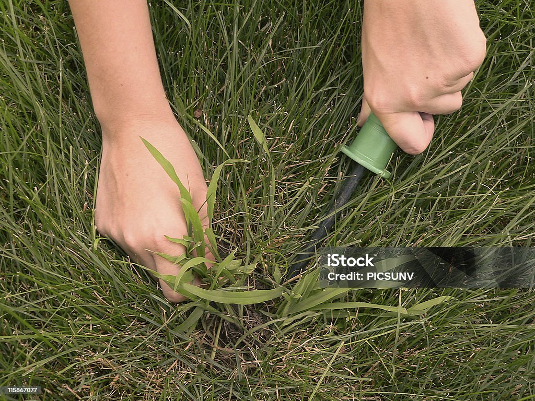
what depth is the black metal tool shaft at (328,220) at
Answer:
0.568 m
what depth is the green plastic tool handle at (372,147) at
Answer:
0.561 m
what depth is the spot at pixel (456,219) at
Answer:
0.579 m
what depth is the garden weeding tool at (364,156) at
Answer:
0.565 m
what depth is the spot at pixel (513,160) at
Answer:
0.607 m
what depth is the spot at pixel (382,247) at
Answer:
0.568 m
